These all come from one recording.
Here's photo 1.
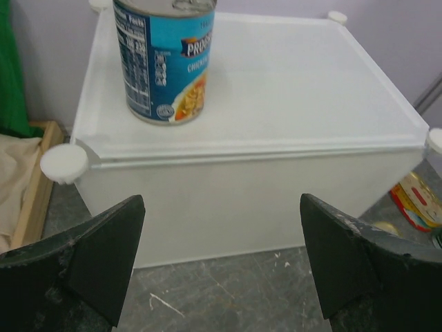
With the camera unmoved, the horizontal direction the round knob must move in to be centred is right.
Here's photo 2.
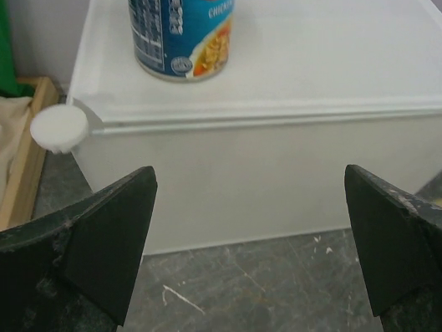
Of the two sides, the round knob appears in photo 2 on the left.
